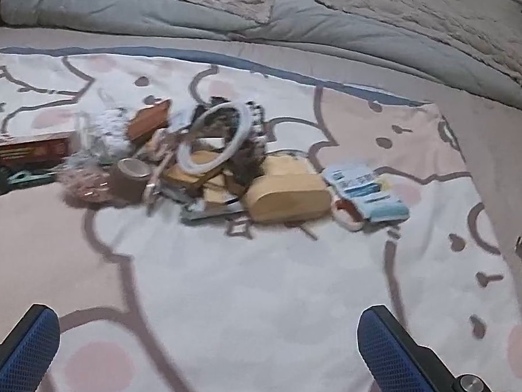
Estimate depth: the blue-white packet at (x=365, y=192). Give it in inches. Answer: 13.5 in
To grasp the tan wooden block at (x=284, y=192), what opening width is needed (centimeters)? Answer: 4.3 cm
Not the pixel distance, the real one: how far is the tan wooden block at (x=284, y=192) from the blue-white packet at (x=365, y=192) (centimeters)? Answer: 10.2 cm
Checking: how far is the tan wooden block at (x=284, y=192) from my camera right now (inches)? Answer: 12.1 in
